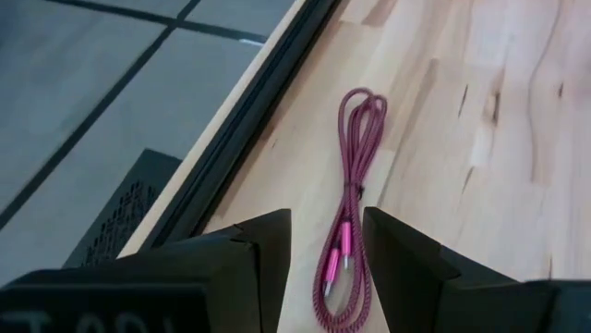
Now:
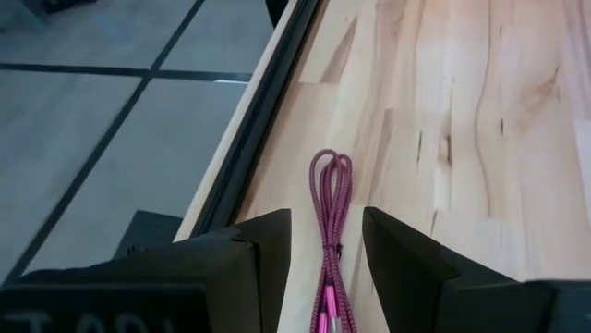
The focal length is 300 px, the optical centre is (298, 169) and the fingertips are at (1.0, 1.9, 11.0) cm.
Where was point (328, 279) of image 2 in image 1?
[345, 216]
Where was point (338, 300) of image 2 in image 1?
[354, 237]
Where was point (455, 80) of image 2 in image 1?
[514, 36]
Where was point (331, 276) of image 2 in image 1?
[350, 213]
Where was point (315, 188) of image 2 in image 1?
[343, 126]
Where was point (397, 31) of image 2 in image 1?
out of view
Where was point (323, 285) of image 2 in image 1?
[339, 222]
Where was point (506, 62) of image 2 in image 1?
[578, 23]
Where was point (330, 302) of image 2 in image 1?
[344, 238]
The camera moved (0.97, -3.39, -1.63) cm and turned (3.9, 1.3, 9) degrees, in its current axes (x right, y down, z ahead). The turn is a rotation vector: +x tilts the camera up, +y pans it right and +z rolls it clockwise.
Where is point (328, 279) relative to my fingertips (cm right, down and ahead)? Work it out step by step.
Same point in image 1: (345, 216)
Lens distortion: small
Without the rotation = (345, 216) rotated by (-3.9, -1.3, -9) degrees = (347, 229)
Disparity in y = 229 - 279 = -50 px
Pixels from centre = 229 - 169 = 60 px
Depth = (focal length · move down - pixels from centre · move ahead) / disparity = (300 · (-3.39) - 60 · (-1.63)) / (-50) = (-1017 - (-97.8)) / (-50) = -919.2 / (-50) = 18.4 cm
Right of the camera = (x - centre x) · depth / focal length = (328 - 298) · 18.4 / 300 = 1.8 cm
Down from the camera = (y - centre y) · depth / focal length = (279 - 169) · 18.4 / 300 = 6.7 cm
Offset = (right, down, depth) - fingertips = (1.8, 6.7, 18.4) - (1.0, 1.9, 11.0) = (0.8, 4.8, 7.4) cm
Between the fingers? no
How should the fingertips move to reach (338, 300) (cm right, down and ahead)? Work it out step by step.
Same point in image 1: (354, 237)
Lens distortion: small
Without the rotation = (354, 237) rotated by (-3.9, -1.3, -9) degrees = (360, 249)
Disparity in y = 249 - 300 = -51 px
Pixels from centre = 249 - 169 = 80 px
Depth = (focal length · move down - pixels from centre · move ahead) / disparity = (300 · (-3.39) - 80 · (-1.63)) / (-51) = (-1017 - (-130.4)) / (-51) = -886.6 / (-51) = 17.4 cm
Right of the camera = (x - centre x) · depth / focal length = (338 - 298) · 17.4 / 300 = 2.3 cm
Down from the camera = (y - centre y) · depth / focal length = (300 - 169) · 17.4 / 300 = 7.6 cm
Offset = (right, down, depth) - fingertips = (2.3, 7.6, 17.4) - (1.0, 1.9, 11.0) = (1.3, 5.7, 6.4) cm
Between the fingers? no
